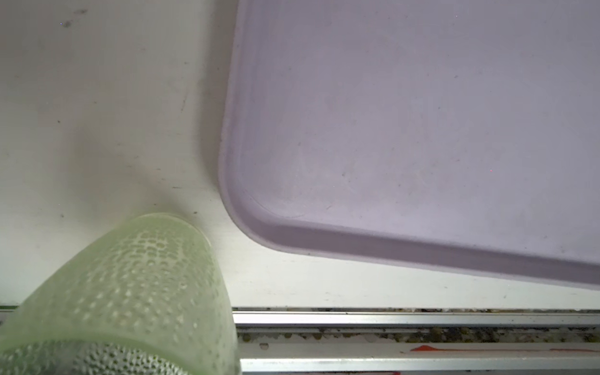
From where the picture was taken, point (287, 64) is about 4.8 inches away.
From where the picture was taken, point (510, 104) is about 5.9 inches away.
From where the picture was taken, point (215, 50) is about 4.6 inches away.
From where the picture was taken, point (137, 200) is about 5.0 inches away.
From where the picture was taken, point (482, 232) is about 6.6 inches away.
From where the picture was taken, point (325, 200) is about 5.7 inches away.
